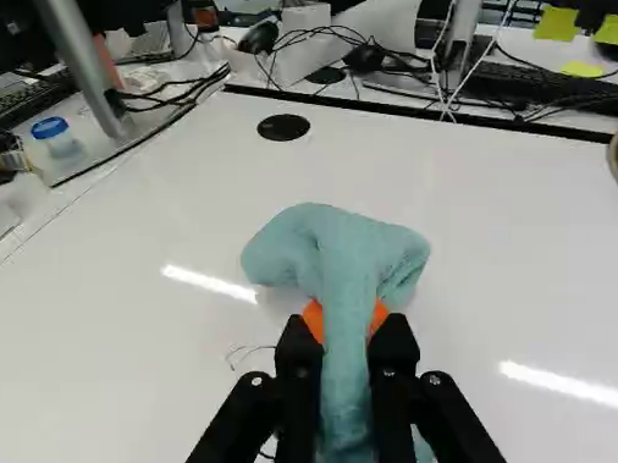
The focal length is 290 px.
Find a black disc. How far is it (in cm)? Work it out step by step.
Location: (283, 127)
Opposite edges: (257, 127), (309, 127)
Size in the image = 309 - 257 = 52 px
Physical size: about 8.8 cm
Depth = focal length * physical size / size in the image = 290 * 8.8 / 52 = 49.1 cm
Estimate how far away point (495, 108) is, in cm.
52.3
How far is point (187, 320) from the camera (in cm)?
27.2
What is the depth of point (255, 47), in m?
0.597
